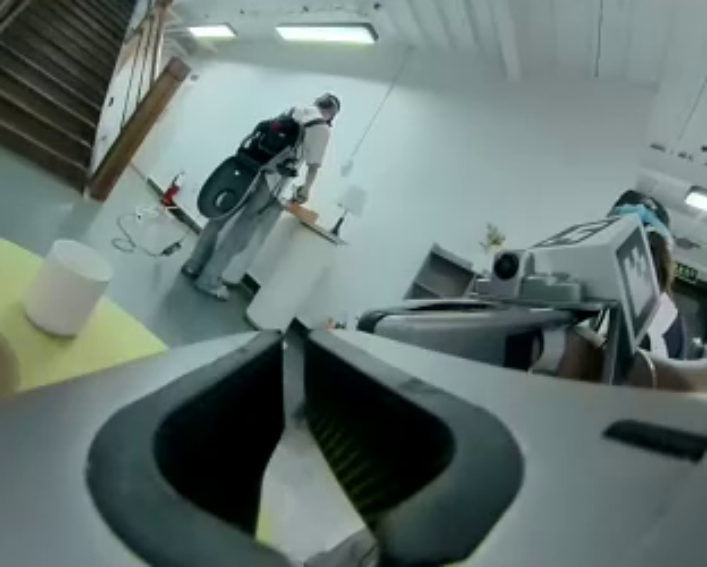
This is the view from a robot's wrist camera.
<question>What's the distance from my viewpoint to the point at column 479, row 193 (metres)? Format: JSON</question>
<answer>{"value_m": 2.13}</answer>
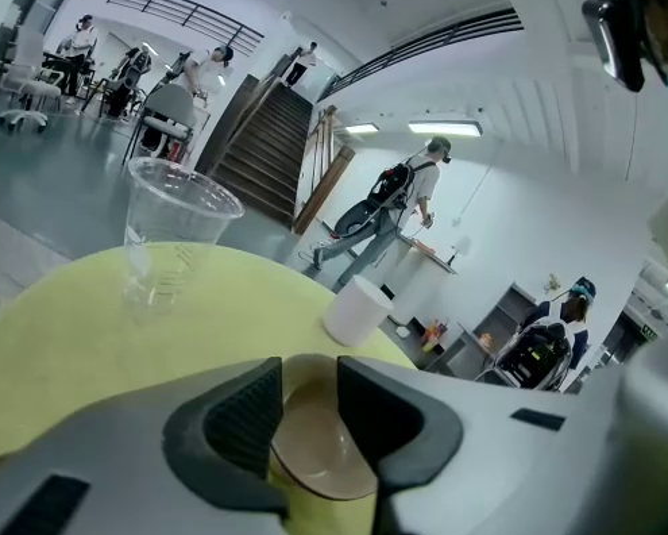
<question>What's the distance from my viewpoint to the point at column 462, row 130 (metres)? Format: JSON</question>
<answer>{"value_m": 1.88}</answer>
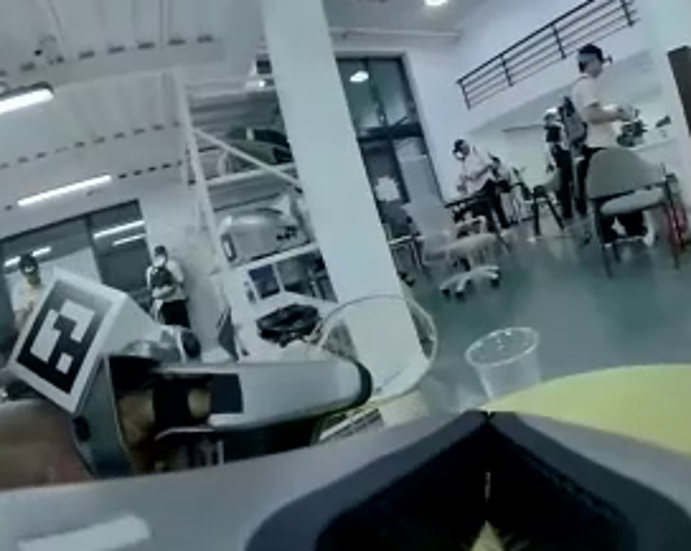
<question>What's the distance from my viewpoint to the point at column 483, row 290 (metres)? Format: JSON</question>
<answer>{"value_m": 2.86}</answer>
